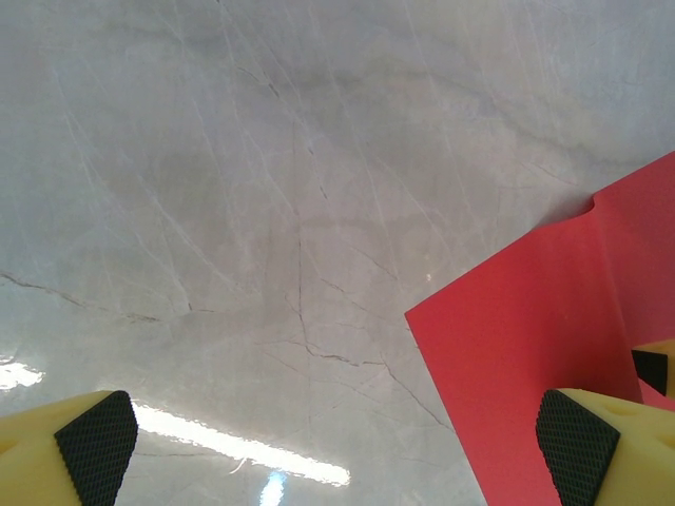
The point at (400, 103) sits 157 millimeters from the camera.
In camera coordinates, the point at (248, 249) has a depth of 146 millimeters.
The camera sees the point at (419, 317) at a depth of 176 millimeters.
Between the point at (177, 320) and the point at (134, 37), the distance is 90 millimeters.
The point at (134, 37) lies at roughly 123 millimeters from the camera.
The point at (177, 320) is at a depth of 141 millimeters.
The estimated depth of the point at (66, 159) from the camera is 122 millimeters.
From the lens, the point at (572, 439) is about 81 millimeters away.
